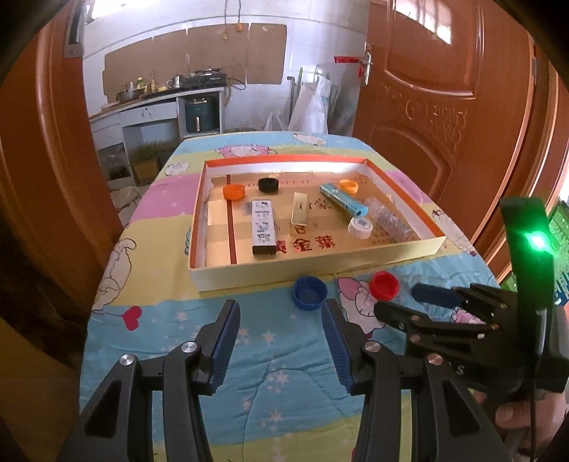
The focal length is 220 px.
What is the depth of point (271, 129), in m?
1.208
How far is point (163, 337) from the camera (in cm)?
15.2
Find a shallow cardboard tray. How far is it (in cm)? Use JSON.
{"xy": [313, 267], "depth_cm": 19.7}
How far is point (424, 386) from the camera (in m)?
0.055
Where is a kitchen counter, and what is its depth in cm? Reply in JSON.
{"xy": [160, 103], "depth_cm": 114.1}
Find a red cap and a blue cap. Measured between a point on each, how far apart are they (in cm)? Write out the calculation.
Red cap: pixel (384, 284), depth: about 20.0 cm
Blue cap: pixel (309, 292), depth: about 19.1 cm
Difference in the image plane: about 7.8 cm
Depth difference = 20.0 - 19.1 = 0.9 cm
Straight-line distance = sqrt(difference in the image plane^2 + depth difference^2) = sqrt(7.8^2 + 0.9^2) = 7.9 cm
